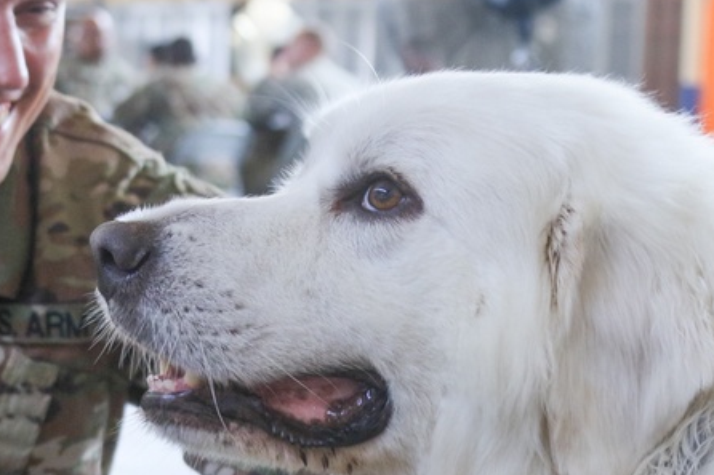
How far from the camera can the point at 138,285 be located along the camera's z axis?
5.34ft

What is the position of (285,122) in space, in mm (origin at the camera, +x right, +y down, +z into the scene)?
(-438, -704, 9110)

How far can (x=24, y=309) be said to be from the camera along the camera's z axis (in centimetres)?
201

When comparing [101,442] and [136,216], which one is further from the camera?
[101,442]

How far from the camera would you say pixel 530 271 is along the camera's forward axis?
1510mm

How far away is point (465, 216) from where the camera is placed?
156 centimetres

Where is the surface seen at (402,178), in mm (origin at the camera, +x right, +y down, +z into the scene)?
(48, -63, 1604)

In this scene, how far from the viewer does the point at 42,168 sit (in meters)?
2.09

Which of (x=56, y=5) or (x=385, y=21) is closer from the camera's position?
(x=56, y=5)

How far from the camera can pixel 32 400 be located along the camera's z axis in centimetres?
200

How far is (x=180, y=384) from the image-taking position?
167 cm

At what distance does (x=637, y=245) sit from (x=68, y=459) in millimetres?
974

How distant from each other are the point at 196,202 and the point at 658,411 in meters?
0.61

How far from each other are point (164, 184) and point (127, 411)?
1.09 feet

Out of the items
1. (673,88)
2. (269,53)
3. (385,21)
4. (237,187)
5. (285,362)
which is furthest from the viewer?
(269,53)

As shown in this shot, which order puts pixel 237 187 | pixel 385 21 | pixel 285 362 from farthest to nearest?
pixel 237 187
pixel 385 21
pixel 285 362

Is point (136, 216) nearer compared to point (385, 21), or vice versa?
point (136, 216)

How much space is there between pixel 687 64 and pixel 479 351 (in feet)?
37.5

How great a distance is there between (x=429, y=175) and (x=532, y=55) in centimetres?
523

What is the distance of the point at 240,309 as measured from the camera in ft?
5.24

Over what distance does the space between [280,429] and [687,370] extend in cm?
45

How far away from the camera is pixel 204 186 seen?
7.14 ft

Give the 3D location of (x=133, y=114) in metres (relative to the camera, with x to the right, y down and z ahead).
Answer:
(-1.46, -0.81, 9.68)
